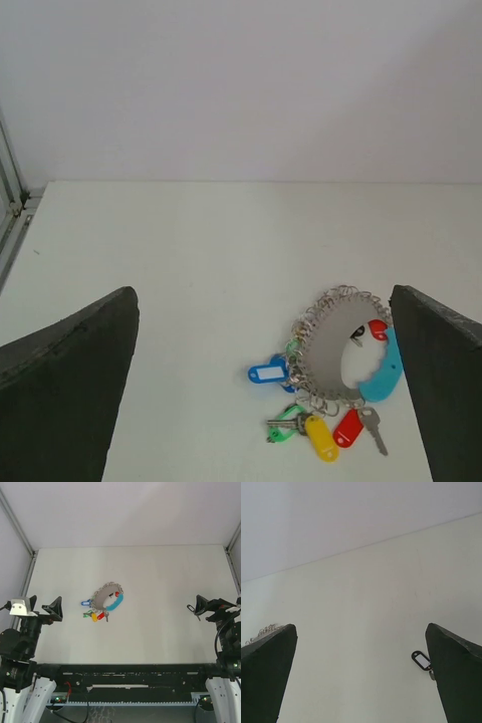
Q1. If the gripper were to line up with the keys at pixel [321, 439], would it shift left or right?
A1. For the keys at pixel [321, 439], it's right.

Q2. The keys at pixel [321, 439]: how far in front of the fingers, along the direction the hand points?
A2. Estimated 4.6 centimeters.

